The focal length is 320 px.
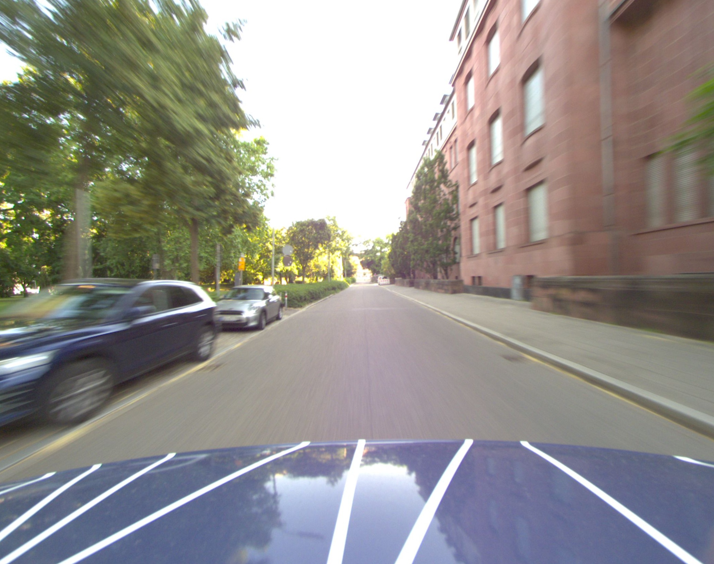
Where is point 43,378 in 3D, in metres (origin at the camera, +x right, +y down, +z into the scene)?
(-3.23, 0.99, 3.32)

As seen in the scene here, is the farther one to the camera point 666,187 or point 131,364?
point 666,187

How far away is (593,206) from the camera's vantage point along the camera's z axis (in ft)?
32.8

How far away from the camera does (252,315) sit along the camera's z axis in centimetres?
986

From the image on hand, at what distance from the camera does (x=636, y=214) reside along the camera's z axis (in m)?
10.1

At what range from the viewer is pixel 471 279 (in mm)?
19790

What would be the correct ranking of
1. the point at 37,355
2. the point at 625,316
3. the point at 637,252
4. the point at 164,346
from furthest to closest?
the point at 637,252
the point at 625,316
the point at 164,346
the point at 37,355

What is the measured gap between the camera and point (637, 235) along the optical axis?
9.83 meters

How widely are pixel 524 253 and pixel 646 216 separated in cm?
400

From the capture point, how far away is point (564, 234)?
10.5 meters

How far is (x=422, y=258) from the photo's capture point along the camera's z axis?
103ft

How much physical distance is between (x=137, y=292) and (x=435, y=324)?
861 centimetres

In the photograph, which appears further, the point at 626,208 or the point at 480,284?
the point at 480,284

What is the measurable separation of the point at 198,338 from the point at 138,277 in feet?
206

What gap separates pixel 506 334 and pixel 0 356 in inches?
350

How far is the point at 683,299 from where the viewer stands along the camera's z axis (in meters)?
5.66

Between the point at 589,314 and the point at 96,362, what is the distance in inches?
394

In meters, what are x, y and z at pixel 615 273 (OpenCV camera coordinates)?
(8.30, -0.28, 10.04)

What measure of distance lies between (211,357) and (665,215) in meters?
12.8

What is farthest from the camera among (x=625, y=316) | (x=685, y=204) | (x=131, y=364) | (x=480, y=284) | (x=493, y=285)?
(x=480, y=284)

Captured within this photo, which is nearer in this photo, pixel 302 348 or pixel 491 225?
pixel 302 348

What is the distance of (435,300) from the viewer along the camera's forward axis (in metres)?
19.4

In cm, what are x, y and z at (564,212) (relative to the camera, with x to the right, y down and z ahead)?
(692, -232, 1044)
